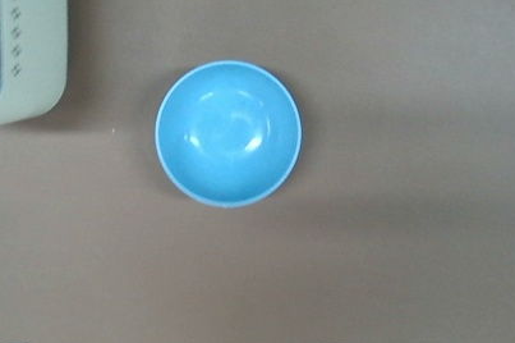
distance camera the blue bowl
19.5 inches.
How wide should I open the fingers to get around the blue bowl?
5.4 inches.
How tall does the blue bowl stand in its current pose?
1.6 inches.
